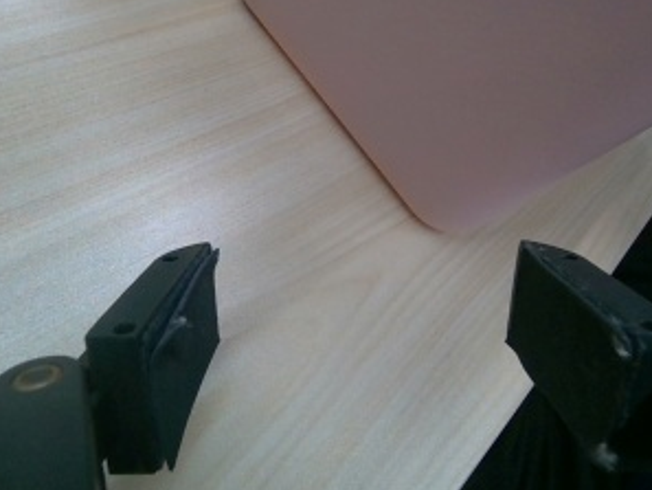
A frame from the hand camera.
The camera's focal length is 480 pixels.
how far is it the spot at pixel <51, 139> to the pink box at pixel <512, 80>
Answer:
0.14 m
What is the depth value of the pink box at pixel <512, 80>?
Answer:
0.14 m
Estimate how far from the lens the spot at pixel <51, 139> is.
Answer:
0.15 m
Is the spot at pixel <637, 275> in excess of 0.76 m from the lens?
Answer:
no
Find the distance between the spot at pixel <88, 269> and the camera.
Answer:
0.14 m
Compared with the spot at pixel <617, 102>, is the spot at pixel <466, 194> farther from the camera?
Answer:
yes
